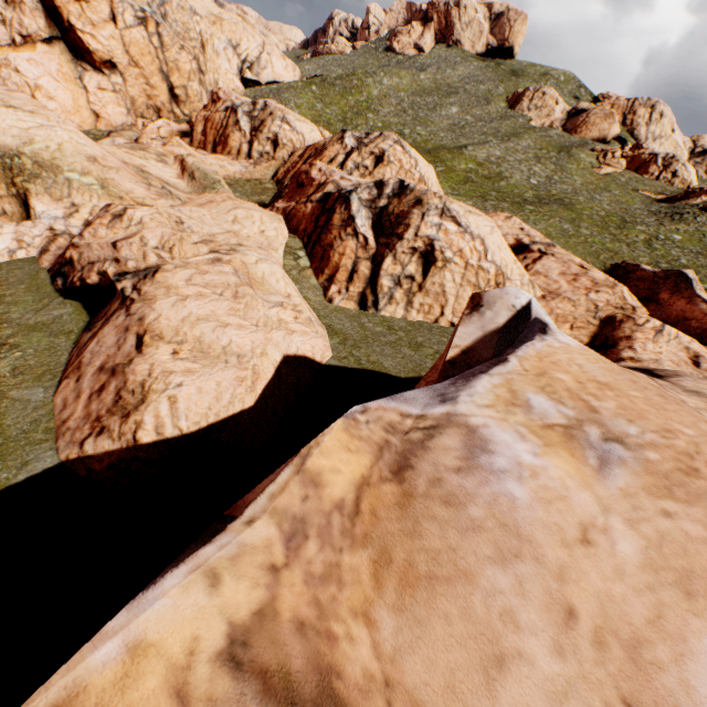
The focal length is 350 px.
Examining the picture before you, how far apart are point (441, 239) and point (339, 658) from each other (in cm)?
1933

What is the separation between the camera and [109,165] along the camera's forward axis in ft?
71.5

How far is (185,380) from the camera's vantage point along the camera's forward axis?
10.5 meters

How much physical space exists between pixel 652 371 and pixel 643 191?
61.2 m

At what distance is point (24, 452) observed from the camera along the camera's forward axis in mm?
9750

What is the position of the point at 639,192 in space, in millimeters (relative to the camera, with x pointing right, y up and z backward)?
(41501, 23360, -51375)

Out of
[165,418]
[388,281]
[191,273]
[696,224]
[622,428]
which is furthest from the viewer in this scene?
[696,224]

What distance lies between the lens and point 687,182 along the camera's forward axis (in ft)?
186

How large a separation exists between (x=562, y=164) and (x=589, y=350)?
6452 cm

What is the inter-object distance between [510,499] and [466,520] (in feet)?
1.92

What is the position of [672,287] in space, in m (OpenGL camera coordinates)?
(20.74, 4.28, -23.00)

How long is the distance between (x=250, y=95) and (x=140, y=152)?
43.9 meters

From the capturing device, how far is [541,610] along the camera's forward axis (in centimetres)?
308

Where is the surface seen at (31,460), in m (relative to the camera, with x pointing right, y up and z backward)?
(-8.74, -2.89, -9.59)

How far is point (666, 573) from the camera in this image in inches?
135

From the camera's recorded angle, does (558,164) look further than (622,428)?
Yes

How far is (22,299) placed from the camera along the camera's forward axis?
1488 cm

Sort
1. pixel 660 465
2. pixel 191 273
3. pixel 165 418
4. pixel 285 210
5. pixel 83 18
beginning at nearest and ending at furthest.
1. pixel 660 465
2. pixel 165 418
3. pixel 191 273
4. pixel 285 210
5. pixel 83 18

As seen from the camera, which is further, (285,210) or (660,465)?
(285,210)

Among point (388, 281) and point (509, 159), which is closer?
point (388, 281)

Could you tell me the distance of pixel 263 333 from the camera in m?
13.7

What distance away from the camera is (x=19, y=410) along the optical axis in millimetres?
10867

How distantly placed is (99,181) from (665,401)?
86.4ft
